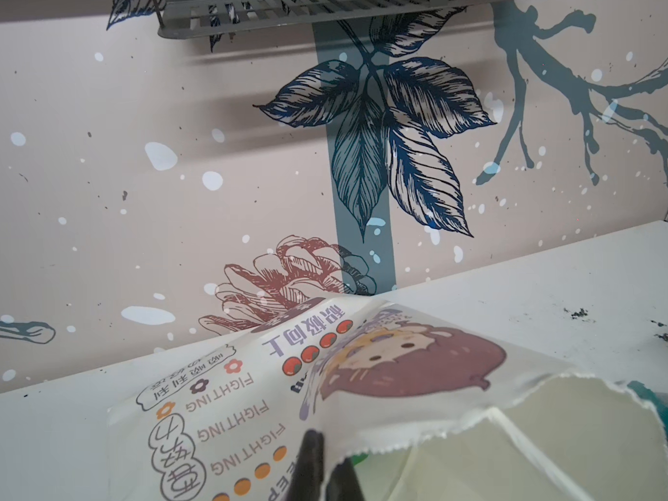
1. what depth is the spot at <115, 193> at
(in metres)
0.373 m
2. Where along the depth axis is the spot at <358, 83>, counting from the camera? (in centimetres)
41.0 cm
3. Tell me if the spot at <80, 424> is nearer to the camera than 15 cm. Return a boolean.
False
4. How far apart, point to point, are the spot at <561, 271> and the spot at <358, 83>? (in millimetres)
408 mm
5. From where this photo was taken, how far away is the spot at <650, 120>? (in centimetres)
55.4 cm
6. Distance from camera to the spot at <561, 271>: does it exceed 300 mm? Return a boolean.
True
